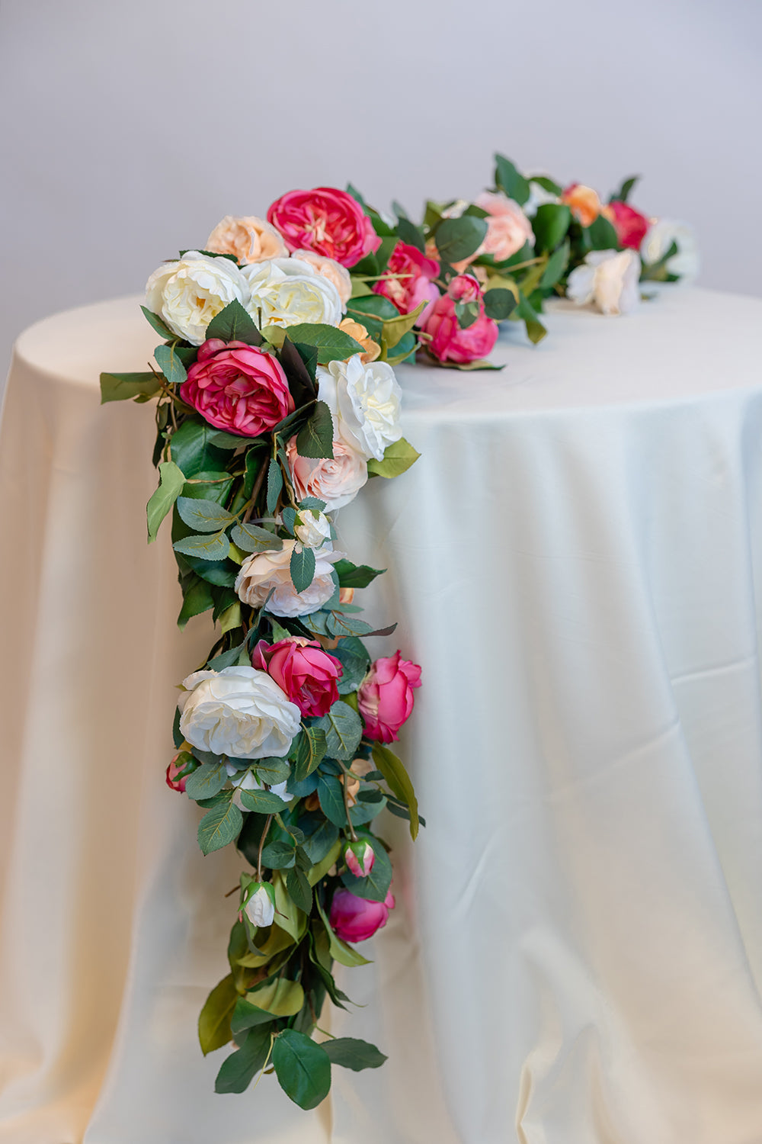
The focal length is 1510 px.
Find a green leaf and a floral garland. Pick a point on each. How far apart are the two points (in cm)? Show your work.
Green leaf: at (396, 780), depth: about 121.6 cm
Floral garland: at (279, 567), depth: about 111.6 cm
Offset in the image plane: about 19.2 cm
Depth offset = 121.6 - 111.6 = 10.0 cm
Straight-line distance = sqrt(offset in the image plane^2 + depth offset^2) = sqrt(19.2^2 + 10.0^2) = 21.6 cm
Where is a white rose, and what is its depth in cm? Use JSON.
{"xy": [238, 714], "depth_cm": 110.7}
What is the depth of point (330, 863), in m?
1.23
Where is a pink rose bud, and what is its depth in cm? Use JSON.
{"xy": [387, 695], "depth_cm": 119.2}
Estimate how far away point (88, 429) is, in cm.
128.8
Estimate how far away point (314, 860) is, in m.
1.22
